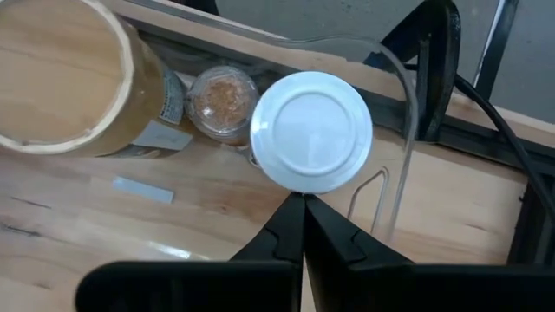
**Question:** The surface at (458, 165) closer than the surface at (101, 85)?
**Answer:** Nope

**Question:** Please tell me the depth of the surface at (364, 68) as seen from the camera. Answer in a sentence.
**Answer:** The surface at (364, 68) is at a depth of 219 mm.

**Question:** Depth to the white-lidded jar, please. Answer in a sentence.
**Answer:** The distance between the camera and the white-lidded jar comes out to 98 mm.

